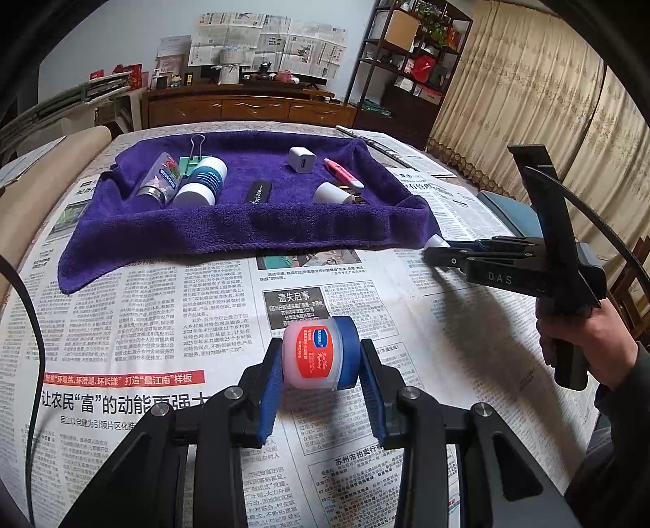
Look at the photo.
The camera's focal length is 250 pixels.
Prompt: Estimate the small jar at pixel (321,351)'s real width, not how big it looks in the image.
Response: About 3.4 cm across.

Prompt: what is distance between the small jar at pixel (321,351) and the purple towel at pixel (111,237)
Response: Looks like 17.2 cm.

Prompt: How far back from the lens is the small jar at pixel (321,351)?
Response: I'd estimate 10.3 cm.

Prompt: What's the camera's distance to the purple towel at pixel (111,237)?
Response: Depth: 13.6 cm.

